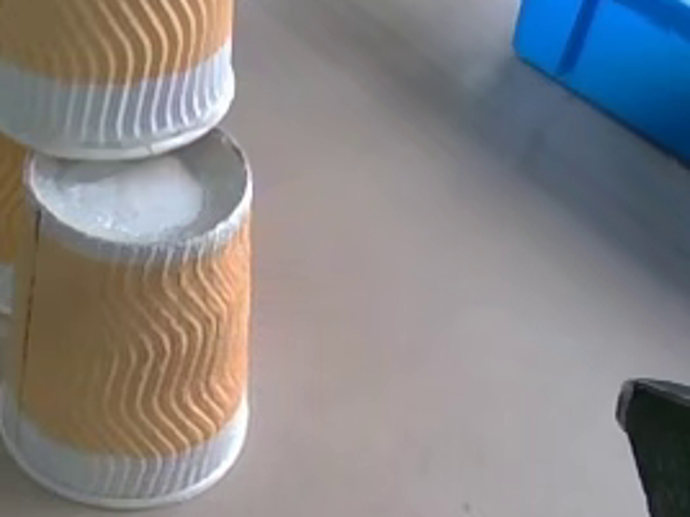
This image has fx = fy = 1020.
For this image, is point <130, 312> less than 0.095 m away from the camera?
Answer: no
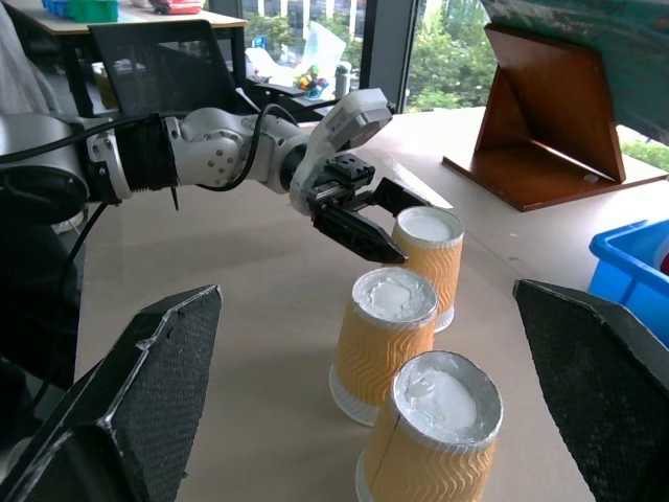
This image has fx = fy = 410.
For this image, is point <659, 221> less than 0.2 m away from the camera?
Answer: no
